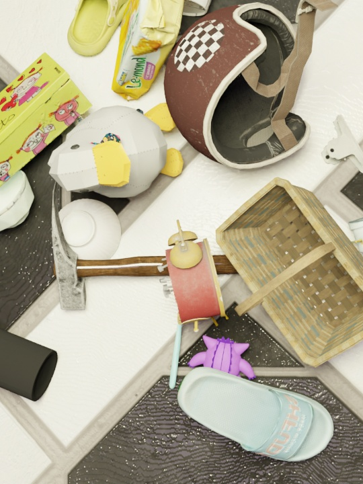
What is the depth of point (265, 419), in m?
0.859
